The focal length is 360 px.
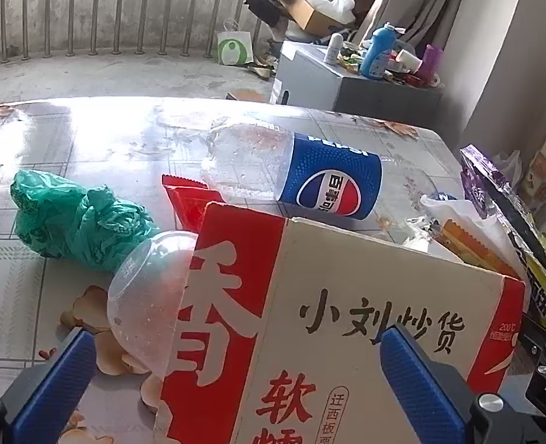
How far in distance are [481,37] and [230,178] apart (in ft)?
4.630

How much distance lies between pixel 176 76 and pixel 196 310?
1.913 m

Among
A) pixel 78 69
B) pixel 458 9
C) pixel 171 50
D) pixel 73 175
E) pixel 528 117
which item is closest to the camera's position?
pixel 73 175

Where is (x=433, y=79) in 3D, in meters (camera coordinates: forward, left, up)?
(1.245, -0.644, 0.559)

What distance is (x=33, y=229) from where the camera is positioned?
196 mm

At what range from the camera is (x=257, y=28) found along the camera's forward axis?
2.112 meters

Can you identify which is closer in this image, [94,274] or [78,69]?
[94,274]

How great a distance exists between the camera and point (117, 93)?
1500 mm

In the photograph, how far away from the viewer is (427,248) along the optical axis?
7.76 inches

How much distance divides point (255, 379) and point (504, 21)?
4.928 ft

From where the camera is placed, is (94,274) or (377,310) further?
(94,274)

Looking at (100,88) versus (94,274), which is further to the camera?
(100,88)

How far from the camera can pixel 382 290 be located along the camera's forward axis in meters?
0.141

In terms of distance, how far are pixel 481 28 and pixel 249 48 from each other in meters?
1.426

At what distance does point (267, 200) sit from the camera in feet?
1.039

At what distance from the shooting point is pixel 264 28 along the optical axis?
2.095m

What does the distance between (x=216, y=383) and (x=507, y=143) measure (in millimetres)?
1764

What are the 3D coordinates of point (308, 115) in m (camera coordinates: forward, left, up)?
(0.476, -0.051, 0.145)

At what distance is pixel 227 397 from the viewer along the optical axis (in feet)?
0.412

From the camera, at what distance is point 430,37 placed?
1338 mm

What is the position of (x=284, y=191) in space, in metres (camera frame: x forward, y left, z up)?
(0.278, -0.009, 0.024)

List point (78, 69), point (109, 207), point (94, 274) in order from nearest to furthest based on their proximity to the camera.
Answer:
point (109, 207) < point (94, 274) < point (78, 69)

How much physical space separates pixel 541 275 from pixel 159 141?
361mm
